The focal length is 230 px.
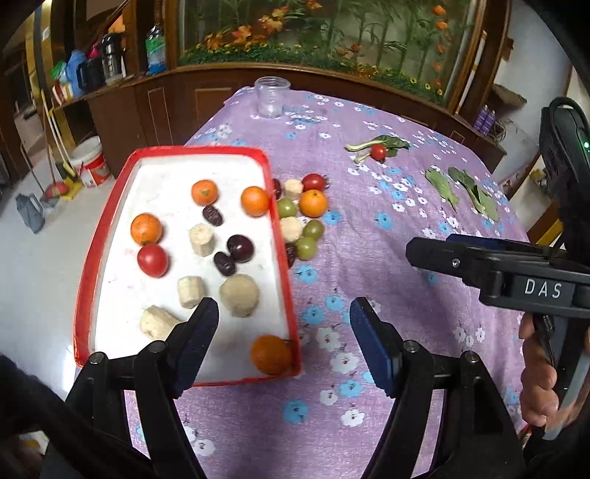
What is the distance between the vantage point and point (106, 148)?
113.9 centimetres

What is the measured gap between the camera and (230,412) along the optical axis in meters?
0.147

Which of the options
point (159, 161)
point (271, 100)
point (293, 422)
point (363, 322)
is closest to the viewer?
point (363, 322)

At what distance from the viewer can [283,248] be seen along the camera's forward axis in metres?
0.221

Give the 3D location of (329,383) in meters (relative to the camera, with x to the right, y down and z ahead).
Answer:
(0.041, 0.128, 0.174)

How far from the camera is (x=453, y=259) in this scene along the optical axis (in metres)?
0.095

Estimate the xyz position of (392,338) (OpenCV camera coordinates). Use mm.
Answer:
(43, 39, 77)

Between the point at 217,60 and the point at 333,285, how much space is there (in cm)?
135.6

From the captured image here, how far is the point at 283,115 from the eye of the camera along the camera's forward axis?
47.6 centimetres

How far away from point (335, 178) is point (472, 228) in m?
0.281

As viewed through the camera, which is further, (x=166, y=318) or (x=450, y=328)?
(x=450, y=328)

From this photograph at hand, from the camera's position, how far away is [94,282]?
0.564 ft

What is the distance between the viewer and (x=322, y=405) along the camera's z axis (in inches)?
6.30

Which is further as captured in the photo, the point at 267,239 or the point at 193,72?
the point at 193,72

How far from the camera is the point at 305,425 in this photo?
0.147 meters

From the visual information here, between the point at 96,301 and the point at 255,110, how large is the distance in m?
0.495

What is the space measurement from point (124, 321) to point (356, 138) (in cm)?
51.7
